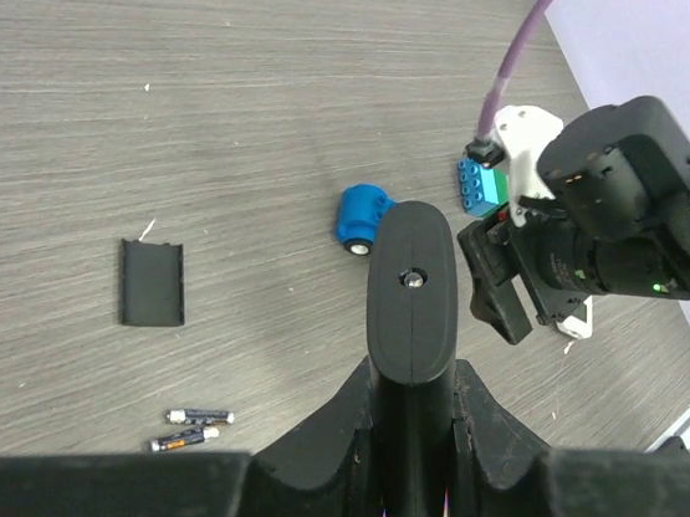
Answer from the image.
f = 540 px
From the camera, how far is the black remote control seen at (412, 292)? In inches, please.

Approximately 3.4 in

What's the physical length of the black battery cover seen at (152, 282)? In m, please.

Approximately 0.061 m

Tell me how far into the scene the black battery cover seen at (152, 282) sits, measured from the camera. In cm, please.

Approximately 37.3 cm

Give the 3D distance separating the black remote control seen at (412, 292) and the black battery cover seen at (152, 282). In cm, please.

Approximately 34.3 cm

